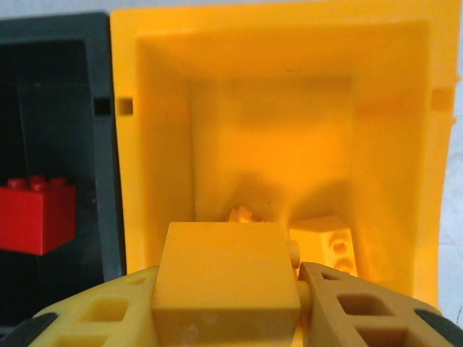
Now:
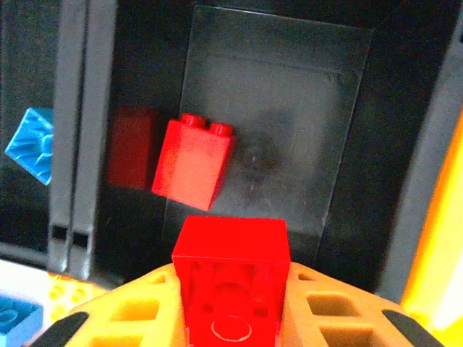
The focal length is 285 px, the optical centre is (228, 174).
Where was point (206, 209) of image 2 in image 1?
[40, 252]
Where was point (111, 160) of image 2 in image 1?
out of view
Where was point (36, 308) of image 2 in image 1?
out of view
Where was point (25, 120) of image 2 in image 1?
out of view
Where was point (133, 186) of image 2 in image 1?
out of view
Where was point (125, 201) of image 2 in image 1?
out of view
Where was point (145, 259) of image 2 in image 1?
[12, 303]
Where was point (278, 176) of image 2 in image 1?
hidden
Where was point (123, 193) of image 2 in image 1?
out of view
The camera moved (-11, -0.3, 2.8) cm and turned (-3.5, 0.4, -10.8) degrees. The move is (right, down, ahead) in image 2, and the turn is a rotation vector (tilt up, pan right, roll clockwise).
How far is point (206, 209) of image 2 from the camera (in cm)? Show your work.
Match in image 1: (40, 252)
Lens distortion: small
Without the rotation = (40, 252) rotated by (3.5, -0.4, 10.8) degrees = (30, 198)
Shift in x = 30 − 206 = -176 px
Pixels from centre = 30 − 228 = -198 px
Depth = (focal length × move right − pixels from centre × move ahead) / shift = (285 × (-11) − (-198) × 2.8) / (-176) = (-3135 − (-554.4)) / (-176) = -2580.6 / (-176) = 14.7 cm
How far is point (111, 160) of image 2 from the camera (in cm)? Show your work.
Match in image 1: out of view, so can't triangulate
Depth by eye ≈ 10.4 cm
